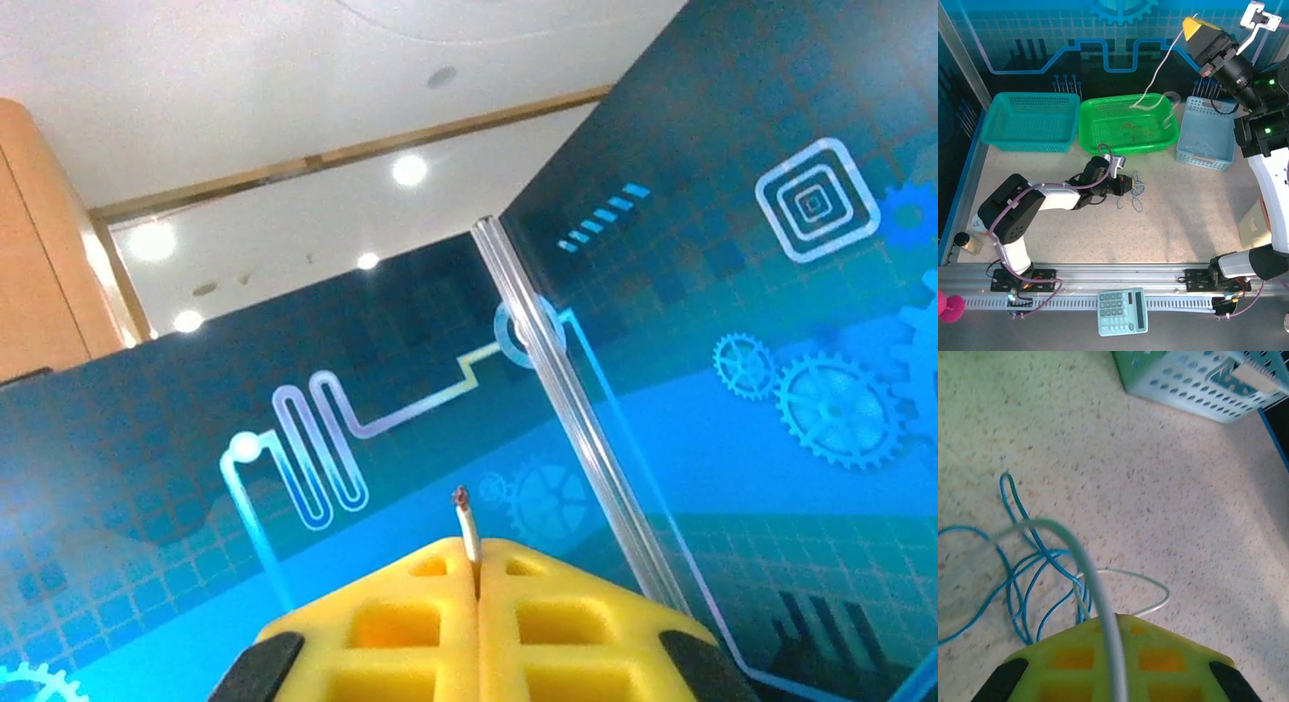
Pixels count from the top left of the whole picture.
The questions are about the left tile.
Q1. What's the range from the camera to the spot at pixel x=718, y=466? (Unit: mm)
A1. 731 mm

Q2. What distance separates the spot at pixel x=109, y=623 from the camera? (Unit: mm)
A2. 668 mm

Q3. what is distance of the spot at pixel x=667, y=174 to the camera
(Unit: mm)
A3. 628 mm

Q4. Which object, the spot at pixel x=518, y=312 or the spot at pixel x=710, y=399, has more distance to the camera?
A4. the spot at pixel x=518, y=312

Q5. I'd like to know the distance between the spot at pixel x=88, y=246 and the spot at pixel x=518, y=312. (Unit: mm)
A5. 1484 mm

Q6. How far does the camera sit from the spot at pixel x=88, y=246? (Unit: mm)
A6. 1718 mm

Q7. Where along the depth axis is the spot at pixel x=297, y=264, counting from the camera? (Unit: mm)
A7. 3392 mm

